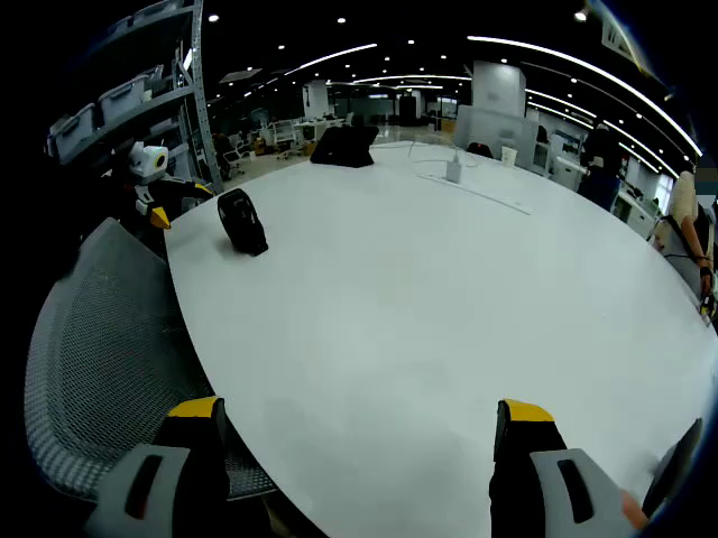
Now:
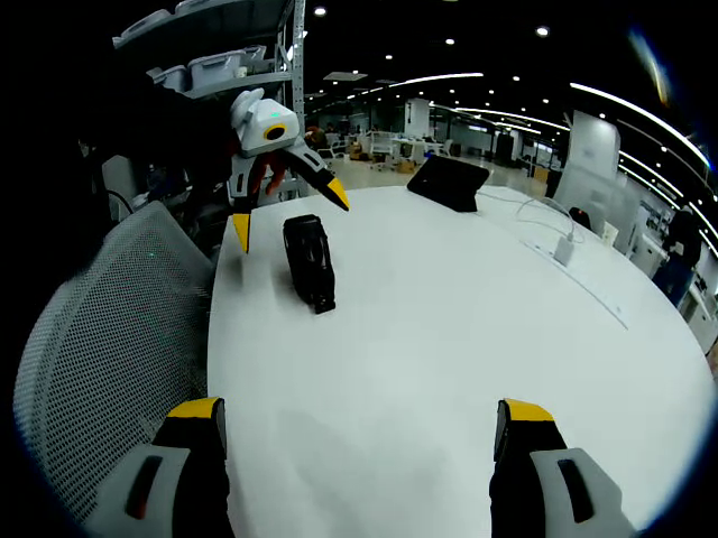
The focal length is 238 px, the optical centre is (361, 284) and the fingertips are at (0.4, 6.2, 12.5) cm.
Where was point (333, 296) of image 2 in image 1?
[265, 241]
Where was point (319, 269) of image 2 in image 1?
[249, 224]
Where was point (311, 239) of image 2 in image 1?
[240, 201]
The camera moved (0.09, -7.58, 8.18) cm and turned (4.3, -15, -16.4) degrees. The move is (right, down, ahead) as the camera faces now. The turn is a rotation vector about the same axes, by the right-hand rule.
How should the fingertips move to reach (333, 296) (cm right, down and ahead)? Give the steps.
Match in image 1: (265, 241)
Lens distortion: too large to triangulate
Estimated depth ≈ 26.4 cm
Right of the camera = (x − centre x) × depth ÷ focal length = (333 − 361) × 26.4 ÷ 238 = -3.1 cm
Down from the camera = (y − centre y) × depth ÷ focal length = (296 − 284) × 26.4 ÷ 238 = 1.3 cm
Offset = (right, down, depth) − fingertips = (-3.1, 1.3, 26.4) − (0.4, 6.2, 12.5) = (-3.5, -4.9, 13.9) cm
Between the fingers? no
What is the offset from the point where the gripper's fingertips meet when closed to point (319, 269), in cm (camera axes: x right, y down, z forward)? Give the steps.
Match in image 1: (249, 224)
Lens distortion: too large to triangulate
Estimated depth ≈ 25.2 cm
Right of the camera = (x − centre x) × depth ÷ focal length = (319 − 361) × 25.2 ÷ 238 = -4.4 cm
Down from the camera = (y − centre y) × depth ÷ focal length = (269 − 284) × 25.2 ÷ 238 = -1.6 cm
Offset = (right, down, depth) − fingertips = (-4.4, -1.6, 25.2) − (0.4, 6.2, 12.5) = (-4.8, -7.8, 12.7) cm
Between the fingers? no
